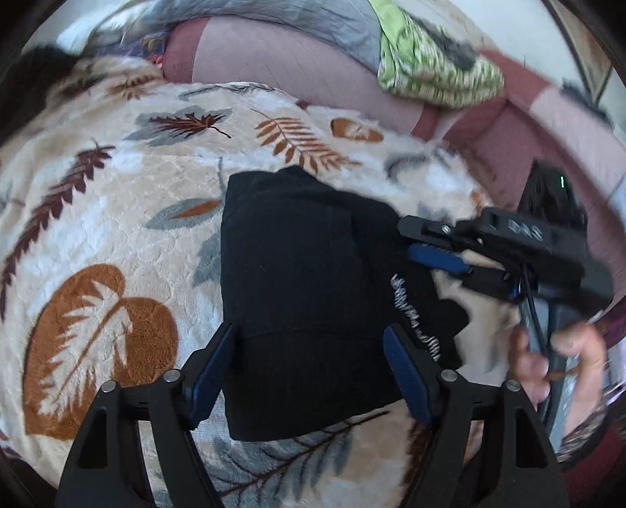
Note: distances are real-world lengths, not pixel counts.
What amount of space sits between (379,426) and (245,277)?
5.47 inches

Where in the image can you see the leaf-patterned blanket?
(98, 218)

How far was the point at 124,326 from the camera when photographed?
11.6 centimetres

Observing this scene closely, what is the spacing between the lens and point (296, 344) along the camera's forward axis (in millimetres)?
111

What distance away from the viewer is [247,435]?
9.3 cm

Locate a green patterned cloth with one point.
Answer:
(434,70)

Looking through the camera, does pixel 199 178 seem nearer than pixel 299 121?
Yes

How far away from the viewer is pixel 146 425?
0.089m

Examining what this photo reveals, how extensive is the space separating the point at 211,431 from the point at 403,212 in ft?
1.049

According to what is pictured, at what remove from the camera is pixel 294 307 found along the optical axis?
120 mm

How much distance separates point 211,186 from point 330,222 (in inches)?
5.15

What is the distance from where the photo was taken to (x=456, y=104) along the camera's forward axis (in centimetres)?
49.4

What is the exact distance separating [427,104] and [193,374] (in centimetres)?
78.7

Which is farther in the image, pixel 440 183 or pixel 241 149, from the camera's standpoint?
pixel 440 183

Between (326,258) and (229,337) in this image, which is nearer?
(229,337)

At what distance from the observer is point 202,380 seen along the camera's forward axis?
0.233 feet

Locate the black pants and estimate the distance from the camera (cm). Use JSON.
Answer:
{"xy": [301, 281], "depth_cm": 12.9}

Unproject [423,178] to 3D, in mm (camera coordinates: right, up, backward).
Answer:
(215, 160, -405)

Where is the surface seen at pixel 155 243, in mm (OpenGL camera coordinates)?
(-121, 15, -159)

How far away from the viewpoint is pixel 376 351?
0.126 meters
